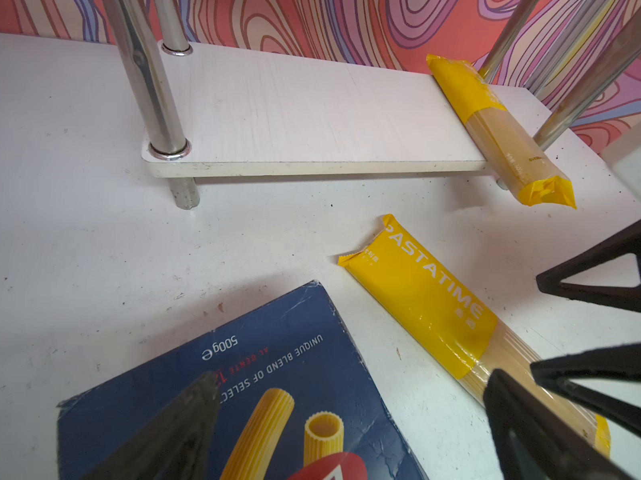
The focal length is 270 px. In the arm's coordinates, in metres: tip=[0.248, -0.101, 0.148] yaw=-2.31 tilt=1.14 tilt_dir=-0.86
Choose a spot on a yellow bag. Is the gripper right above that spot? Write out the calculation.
Yellow bag: pixel (474, 345)
Spot straight below the gripper: (315, 415)
Error right in the picture ≈ 0.146 m
Error up in the picture ≈ 0.056 m
Picture right, in the arm's axes = (cos(yaw), sin(yaw)) = (cos(-2.31), sin(-2.31)) = (-0.674, -0.739)
Picture up, in the arm's axes = (-sin(yaw), cos(yaw)) = (0.739, -0.674)
Move = error right × picture right + error up × picture up = 0.146 × (-0.674, -0.739) + 0.056 × (0.739, -0.674) = (-0.057, -0.146) m
Target = tip + move = (0.248, -0.101) + (-0.057, -0.146) = (0.191, -0.247) m
Distance to move = √((-0.057)² + (-0.146)²) = 0.157 m
Lined up (within 0.02 m)? 0.157 ≥ 0.02, so no
